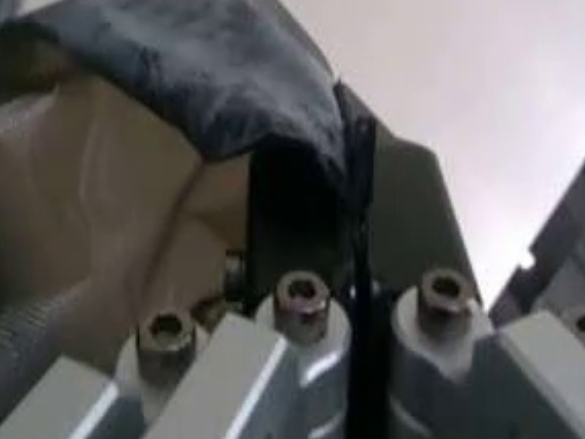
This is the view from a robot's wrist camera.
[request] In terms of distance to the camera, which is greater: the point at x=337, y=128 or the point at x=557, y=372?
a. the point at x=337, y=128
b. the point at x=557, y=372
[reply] a
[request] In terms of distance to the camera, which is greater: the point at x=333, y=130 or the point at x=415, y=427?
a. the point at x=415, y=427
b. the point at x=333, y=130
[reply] b
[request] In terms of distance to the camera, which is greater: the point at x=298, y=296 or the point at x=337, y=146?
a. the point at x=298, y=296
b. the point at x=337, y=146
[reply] b
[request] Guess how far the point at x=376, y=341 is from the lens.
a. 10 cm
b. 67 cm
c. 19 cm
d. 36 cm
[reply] a
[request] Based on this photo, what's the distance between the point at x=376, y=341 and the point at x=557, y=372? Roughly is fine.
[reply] 3 cm
